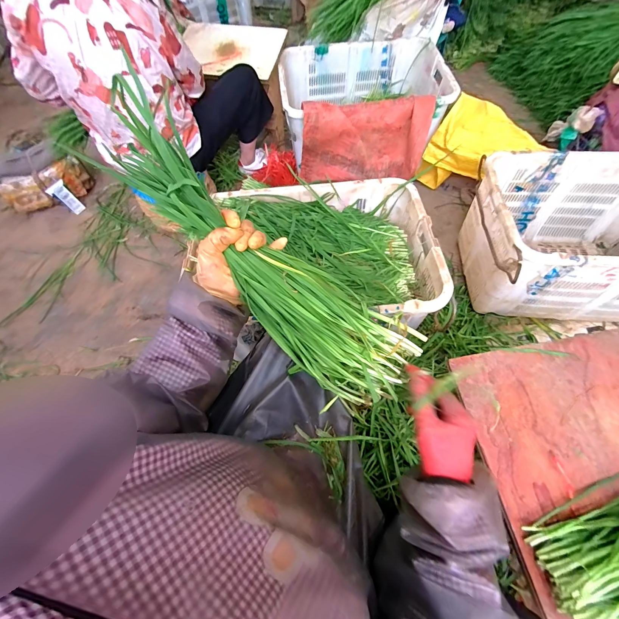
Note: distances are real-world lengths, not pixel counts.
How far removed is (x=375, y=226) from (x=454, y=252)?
0.54 meters

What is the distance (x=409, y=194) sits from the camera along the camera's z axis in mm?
872

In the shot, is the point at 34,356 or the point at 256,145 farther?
the point at 256,145

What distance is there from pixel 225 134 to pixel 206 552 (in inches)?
48.99

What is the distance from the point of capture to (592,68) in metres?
1.36

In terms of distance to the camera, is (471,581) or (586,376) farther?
(586,376)

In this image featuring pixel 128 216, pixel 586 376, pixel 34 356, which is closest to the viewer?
pixel 586 376

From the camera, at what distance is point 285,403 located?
0.46 m

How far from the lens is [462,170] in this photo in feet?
4.21

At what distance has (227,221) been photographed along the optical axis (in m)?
0.37

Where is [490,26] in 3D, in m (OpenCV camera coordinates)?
(1.076, -1.678, 1.691)

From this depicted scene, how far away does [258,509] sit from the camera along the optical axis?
0.857 feet

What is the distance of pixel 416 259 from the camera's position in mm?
851

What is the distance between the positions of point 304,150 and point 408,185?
1.703 feet

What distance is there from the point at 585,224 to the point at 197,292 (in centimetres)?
155.6

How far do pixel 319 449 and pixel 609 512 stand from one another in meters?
0.48

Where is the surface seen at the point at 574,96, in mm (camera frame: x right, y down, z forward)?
(1318, -1060, 1416)

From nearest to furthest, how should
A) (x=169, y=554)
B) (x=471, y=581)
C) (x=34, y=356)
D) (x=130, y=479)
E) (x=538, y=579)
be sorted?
1. (x=169, y=554)
2. (x=130, y=479)
3. (x=471, y=581)
4. (x=538, y=579)
5. (x=34, y=356)

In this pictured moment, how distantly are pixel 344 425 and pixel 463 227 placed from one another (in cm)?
101.3

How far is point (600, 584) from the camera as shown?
39.4 cm

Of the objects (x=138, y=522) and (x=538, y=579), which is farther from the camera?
(x=538, y=579)

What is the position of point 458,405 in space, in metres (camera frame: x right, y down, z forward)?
(0.180, 0.117, 0.345)

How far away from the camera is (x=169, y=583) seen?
181 mm
